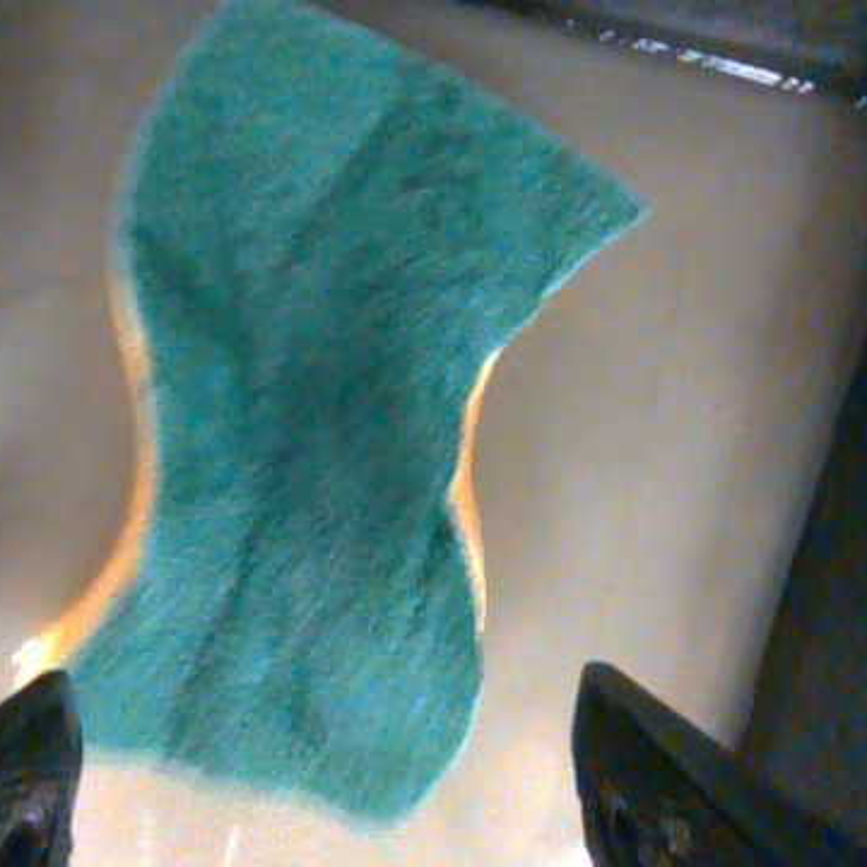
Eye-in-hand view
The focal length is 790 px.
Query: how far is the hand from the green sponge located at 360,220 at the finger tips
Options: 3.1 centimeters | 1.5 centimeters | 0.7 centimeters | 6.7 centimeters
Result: 6.7 centimeters
